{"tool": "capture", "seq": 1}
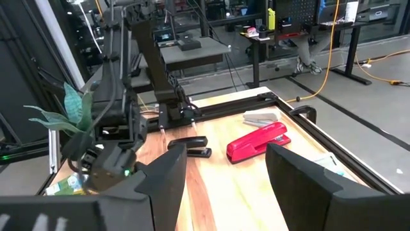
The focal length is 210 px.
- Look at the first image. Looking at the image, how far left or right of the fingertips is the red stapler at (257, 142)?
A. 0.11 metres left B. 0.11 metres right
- B. 0.11 metres right
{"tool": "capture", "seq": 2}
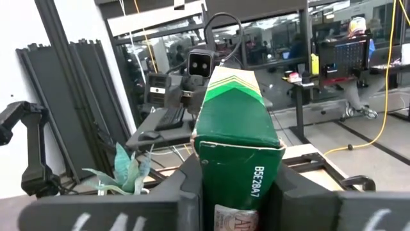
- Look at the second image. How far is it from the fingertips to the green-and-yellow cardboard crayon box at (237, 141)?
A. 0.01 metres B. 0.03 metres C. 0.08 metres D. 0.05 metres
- D. 0.05 metres
